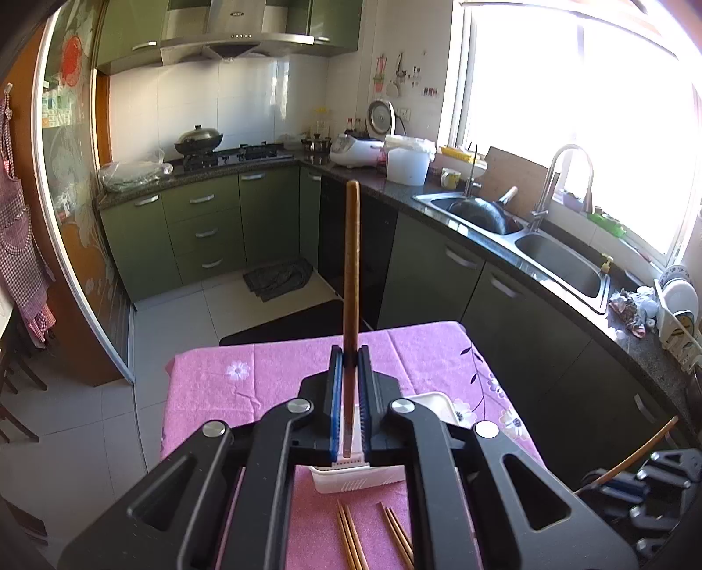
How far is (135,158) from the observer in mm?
1283

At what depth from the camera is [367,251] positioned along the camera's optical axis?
1271 mm

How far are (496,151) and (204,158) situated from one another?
5.555 ft

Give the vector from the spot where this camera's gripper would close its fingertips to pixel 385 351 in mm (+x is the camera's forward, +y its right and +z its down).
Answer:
(366, 70, 85)

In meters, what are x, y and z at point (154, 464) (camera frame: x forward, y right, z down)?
(0.739, -0.827, 0.752)

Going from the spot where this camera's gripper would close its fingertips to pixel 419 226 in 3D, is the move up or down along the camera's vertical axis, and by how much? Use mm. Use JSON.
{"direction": "up", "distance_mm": 256}

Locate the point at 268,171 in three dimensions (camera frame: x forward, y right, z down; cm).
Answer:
(147.8, -48.3, -70.5)

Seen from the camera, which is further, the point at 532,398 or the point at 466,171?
the point at 466,171

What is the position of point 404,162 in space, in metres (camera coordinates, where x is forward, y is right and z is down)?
(1.121, 0.259, -0.574)

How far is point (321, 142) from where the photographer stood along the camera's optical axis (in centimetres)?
173.2

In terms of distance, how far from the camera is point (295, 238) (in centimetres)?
188.9

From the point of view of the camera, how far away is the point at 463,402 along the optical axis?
40.9cm

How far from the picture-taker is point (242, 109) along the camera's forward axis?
1575 mm

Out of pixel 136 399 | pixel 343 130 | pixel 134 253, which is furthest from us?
pixel 343 130

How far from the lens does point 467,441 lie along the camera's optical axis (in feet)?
0.23

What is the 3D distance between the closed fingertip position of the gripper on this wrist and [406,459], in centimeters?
6.7

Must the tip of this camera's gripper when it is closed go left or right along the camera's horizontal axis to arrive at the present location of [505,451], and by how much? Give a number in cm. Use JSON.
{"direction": "right", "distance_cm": 4.4}

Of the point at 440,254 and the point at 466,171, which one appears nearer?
the point at 440,254

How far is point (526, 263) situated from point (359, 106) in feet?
5.24

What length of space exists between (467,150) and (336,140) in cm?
72.7

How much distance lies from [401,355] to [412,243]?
602mm

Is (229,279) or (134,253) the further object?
(229,279)

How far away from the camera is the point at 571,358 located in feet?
1.77

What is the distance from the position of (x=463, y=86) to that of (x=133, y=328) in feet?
8.19

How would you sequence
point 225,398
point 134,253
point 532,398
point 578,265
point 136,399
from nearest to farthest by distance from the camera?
point 225,398, point 532,398, point 578,265, point 136,399, point 134,253

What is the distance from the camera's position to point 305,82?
1.69m

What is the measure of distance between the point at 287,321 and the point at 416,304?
0.79 m
